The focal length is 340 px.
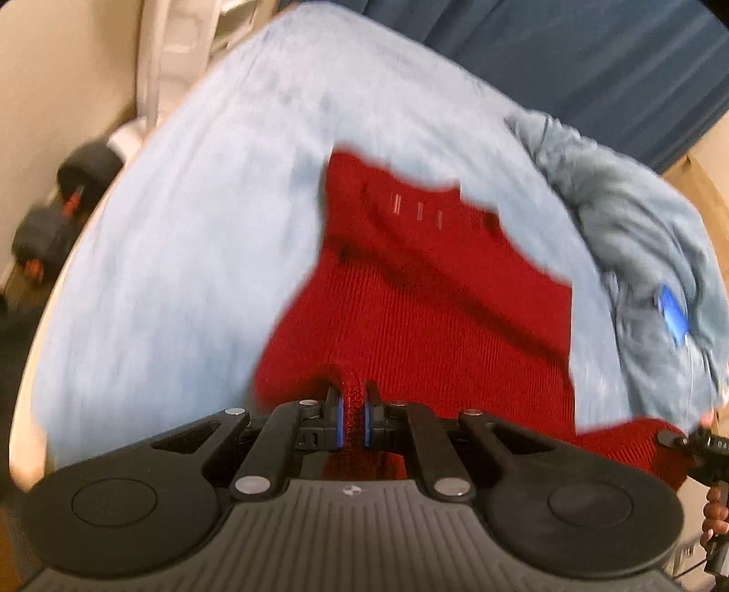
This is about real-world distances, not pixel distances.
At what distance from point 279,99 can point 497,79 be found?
3.856ft

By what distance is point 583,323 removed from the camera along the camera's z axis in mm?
617

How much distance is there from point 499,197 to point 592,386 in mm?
445

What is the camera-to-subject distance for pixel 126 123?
830 mm

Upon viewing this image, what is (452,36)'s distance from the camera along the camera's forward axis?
1.026 meters

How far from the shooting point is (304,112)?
506mm

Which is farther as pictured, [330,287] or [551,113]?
[551,113]

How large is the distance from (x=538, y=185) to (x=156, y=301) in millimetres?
977

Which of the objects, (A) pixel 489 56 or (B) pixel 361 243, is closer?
(B) pixel 361 243

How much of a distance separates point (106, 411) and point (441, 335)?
13.29 inches

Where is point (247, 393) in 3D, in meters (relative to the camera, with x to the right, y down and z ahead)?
(-0.097, 0.077, 0.283)

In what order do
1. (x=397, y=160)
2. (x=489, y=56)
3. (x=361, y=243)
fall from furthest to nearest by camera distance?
(x=489, y=56) → (x=397, y=160) → (x=361, y=243)

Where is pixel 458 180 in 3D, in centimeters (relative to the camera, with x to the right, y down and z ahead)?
(19.9, -24.8, 61.6)

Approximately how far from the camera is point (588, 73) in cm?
96.2

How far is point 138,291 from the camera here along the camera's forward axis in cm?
27.8

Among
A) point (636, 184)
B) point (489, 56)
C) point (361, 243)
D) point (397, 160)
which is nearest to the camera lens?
point (361, 243)

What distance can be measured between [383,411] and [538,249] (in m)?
0.677

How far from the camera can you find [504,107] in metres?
1.092

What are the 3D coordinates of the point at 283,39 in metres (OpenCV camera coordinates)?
(-0.184, -0.666, 0.641)

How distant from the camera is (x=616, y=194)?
27.82 inches

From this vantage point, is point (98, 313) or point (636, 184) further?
point (636, 184)

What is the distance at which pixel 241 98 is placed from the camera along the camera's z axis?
46.2 cm

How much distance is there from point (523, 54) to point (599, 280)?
1.020m
